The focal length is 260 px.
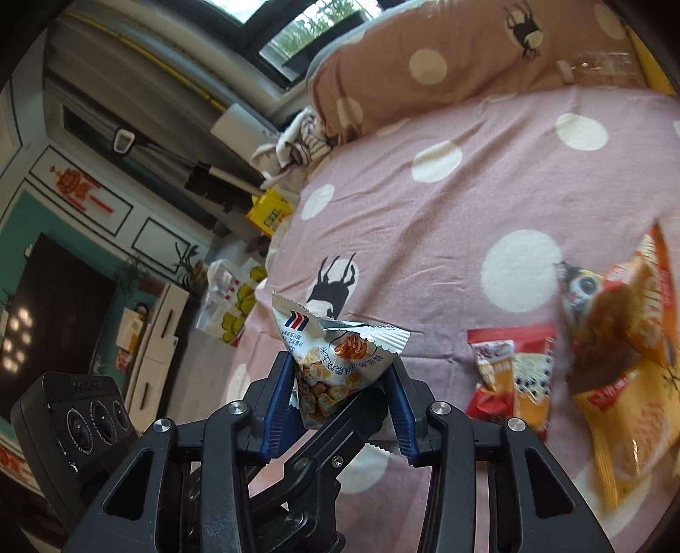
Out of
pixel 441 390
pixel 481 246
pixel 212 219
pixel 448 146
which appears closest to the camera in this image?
pixel 441 390

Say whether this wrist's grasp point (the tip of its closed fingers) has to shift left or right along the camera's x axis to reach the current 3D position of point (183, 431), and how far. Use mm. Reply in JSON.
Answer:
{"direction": "left", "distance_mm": 51}

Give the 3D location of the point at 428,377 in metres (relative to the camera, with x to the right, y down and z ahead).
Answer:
(0.067, 0.064, 0.178)

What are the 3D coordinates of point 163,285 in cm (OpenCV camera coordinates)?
(-135.9, -4.4, 172.5)

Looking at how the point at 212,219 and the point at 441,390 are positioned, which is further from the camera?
the point at 212,219

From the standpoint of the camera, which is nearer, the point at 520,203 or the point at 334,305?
the point at 520,203

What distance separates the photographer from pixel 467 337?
6.29 inches

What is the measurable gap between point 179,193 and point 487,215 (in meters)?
2.23

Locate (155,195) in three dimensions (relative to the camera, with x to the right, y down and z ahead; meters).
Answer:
(-1.558, -0.819, 1.738)

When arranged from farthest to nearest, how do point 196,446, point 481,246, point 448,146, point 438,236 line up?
point 448,146 > point 438,236 > point 481,246 > point 196,446

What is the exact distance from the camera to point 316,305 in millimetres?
290

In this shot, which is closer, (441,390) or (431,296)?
(441,390)

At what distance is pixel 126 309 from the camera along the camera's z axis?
153.8 centimetres

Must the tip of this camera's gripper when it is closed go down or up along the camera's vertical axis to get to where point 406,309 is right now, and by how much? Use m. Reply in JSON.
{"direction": "up", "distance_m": 0.021}

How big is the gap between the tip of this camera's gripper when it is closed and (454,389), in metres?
0.09

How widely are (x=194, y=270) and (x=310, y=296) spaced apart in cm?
194.5

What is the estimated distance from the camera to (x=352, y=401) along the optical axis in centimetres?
9.9

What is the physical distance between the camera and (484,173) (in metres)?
0.22

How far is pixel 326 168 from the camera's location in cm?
45.5

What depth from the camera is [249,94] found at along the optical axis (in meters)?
0.88

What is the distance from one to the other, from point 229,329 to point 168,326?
49.64 inches

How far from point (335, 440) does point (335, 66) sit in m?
0.56

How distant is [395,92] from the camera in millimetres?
367

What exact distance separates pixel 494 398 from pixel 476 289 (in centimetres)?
9.0

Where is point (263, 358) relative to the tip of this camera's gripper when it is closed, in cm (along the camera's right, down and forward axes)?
(-9.2, 4.5, 17.4)

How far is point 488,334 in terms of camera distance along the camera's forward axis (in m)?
0.15

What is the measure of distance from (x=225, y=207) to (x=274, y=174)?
72.1 cm
